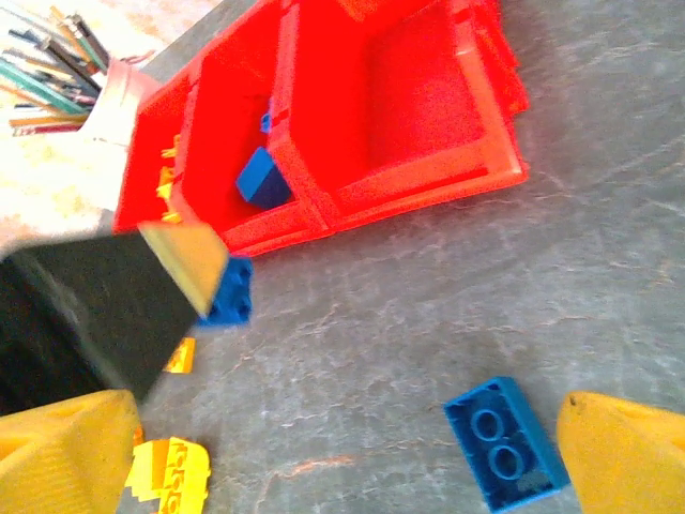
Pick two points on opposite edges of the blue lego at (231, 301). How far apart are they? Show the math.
True span ≈ 2.9 cm
Opposite edges: (220, 325), (251, 264)
Span in pixels = sqrt((251 - 220)^2 + (325 - 264)^2) = 68 px
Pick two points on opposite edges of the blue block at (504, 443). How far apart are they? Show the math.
True span ≈ 3.5 cm
Opposite edges: (468, 462), (540, 426)
Span in pixels = sqrt((540 - 468)^2 + (462 - 426)^2) = 80 px
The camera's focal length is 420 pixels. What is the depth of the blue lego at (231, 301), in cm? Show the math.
Distance = focal length * true span / span in pixels = 420 * 2.9 / 68 = 17.9 cm
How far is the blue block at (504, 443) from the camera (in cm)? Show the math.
Distance = focal length * true span / span in pixels = 420 * 3.5 / 80 = 18.4 cm
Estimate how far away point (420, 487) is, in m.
0.219
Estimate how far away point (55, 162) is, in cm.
70.0
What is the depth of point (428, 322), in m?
0.240
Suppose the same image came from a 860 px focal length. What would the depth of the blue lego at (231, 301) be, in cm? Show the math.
Distance = focal length * true span / span in pixels = 860 * 2.9 / 68 = 36.7 cm
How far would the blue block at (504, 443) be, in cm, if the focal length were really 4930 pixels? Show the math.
Distance = focal length * true span / span in pixels = 4930 * 3.5 / 80 = 215.7 cm
